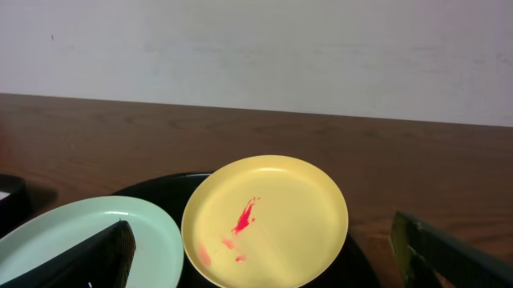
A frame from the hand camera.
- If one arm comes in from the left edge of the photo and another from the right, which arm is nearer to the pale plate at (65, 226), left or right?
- Left
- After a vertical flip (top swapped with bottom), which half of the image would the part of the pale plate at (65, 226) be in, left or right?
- Left
